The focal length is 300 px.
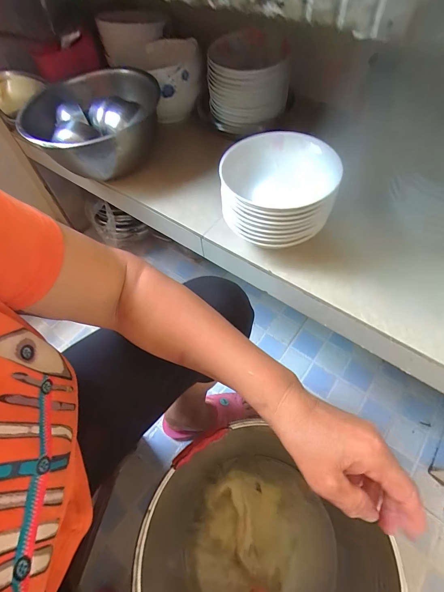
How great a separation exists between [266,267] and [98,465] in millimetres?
427

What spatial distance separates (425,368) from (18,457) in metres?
0.492

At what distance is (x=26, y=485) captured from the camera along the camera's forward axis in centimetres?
22.9

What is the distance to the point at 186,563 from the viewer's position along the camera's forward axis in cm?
48.9

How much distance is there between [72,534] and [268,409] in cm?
25.7

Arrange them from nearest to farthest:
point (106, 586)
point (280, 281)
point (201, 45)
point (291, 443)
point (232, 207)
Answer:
point (291, 443)
point (232, 207)
point (280, 281)
point (106, 586)
point (201, 45)

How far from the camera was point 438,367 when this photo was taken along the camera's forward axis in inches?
16.29

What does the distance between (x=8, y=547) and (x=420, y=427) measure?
819 mm

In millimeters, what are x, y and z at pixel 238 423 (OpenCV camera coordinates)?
(26, 198, 464)

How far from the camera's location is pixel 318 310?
494 mm

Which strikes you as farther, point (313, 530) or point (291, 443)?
point (313, 530)

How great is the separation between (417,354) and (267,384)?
27.9cm

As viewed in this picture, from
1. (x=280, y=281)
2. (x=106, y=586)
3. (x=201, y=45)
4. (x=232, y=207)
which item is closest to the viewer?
(x=232, y=207)

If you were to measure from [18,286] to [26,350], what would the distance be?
0.192 feet

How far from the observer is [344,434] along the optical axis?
0.790 ft

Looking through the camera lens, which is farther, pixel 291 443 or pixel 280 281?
pixel 280 281

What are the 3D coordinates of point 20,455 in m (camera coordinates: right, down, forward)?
(-0.154, 0.122, 0.229)

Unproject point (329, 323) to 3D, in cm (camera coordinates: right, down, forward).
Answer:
(18.0, 4.6, 50.3)

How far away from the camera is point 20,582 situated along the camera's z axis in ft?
0.664

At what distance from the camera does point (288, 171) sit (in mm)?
485

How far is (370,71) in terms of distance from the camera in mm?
655

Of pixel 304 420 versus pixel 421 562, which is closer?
pixel 304 420

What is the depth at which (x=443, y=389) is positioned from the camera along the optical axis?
17.29 inches
